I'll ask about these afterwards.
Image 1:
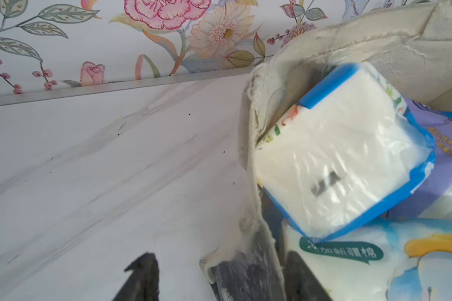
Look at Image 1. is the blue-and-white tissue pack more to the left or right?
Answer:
Right.
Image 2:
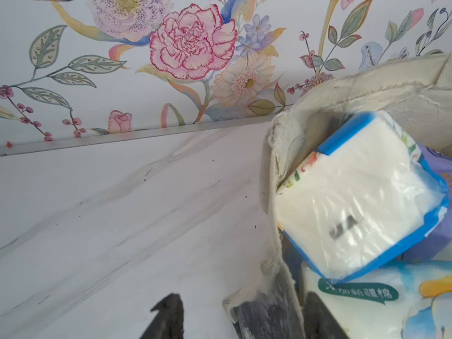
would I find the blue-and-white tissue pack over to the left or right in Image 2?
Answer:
Right.
